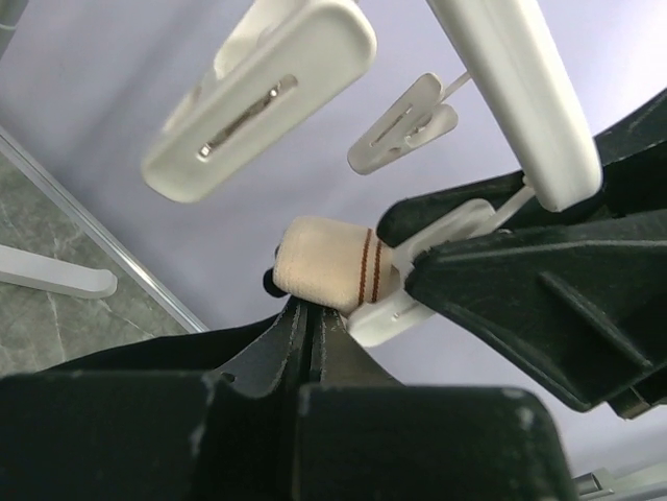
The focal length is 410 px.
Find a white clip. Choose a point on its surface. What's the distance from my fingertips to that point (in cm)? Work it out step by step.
Where the fingertips would meet: pixel (315, 301), depth ≈ 14.9 cm
White clip: pixel (293, 54), depth ≈ 7.7 cm
Forward = object depth − fingertip depth = 7.7 − 14.9 = -7.2 cm
Right of the fingertips ≈ -0.1 cm
Down from the fingertips ≈ -5.5 cm
Total distance = √(forward² + right² + down²) = √((-7.2)² + (-0.1)² + (-5.5)²) = 9.1 cm
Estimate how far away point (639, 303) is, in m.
0.111
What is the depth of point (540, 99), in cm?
8.0
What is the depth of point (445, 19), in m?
0.072
